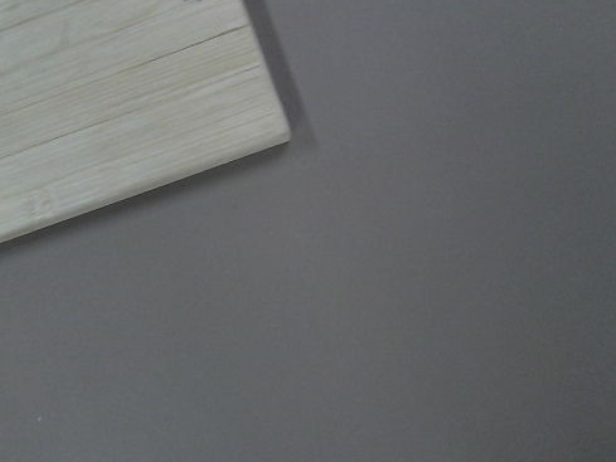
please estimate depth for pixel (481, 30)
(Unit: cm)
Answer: Maybe 33.4 cm.
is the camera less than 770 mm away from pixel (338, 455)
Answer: yep
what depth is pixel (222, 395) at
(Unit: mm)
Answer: Roughly 336 mm from the viewpoint.
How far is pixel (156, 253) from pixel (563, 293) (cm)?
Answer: They're about 23.1 cm apart.
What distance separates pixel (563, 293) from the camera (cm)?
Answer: 33.2 cm.
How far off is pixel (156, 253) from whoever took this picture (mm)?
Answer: 337 mm, roughly.
